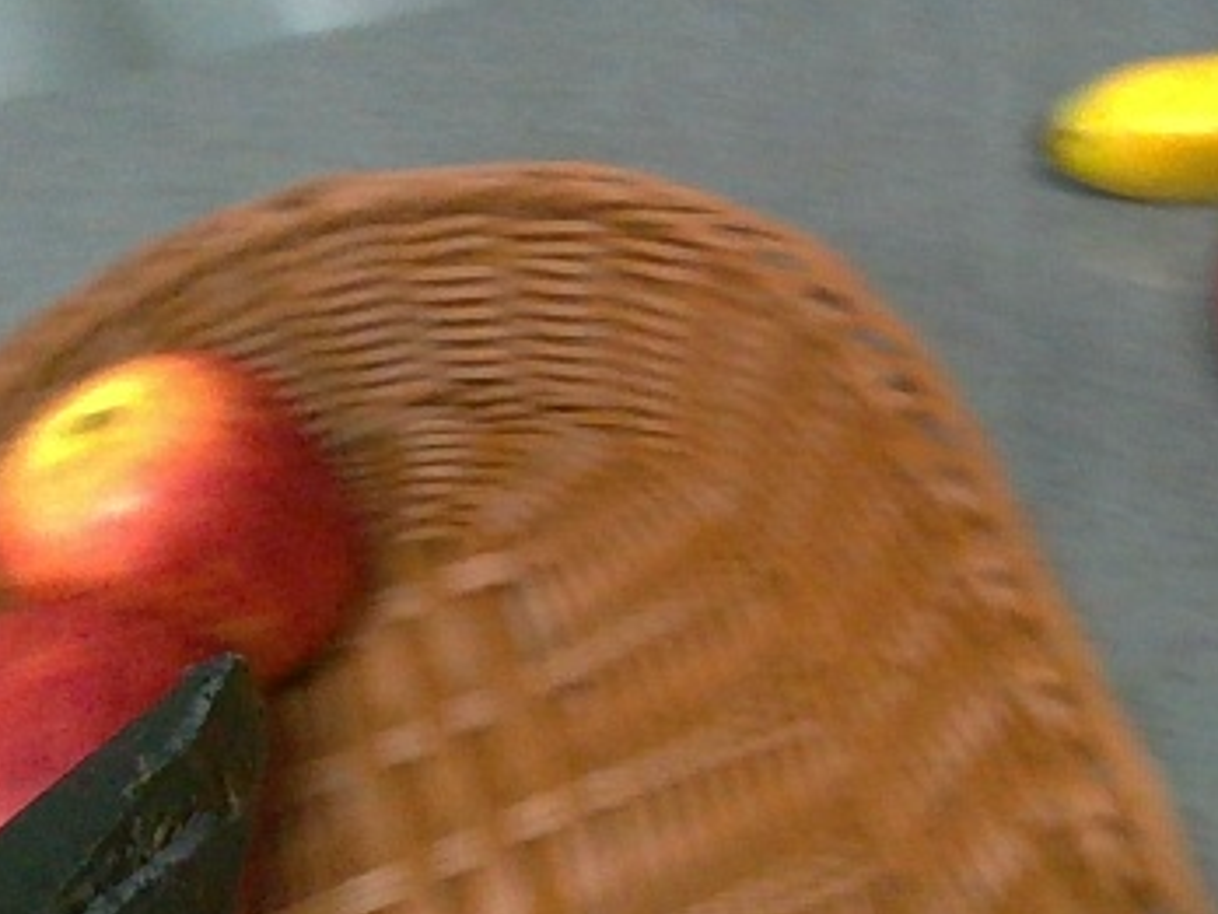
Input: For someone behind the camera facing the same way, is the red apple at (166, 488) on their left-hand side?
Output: yes
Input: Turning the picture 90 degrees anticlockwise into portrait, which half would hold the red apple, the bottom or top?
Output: bottom
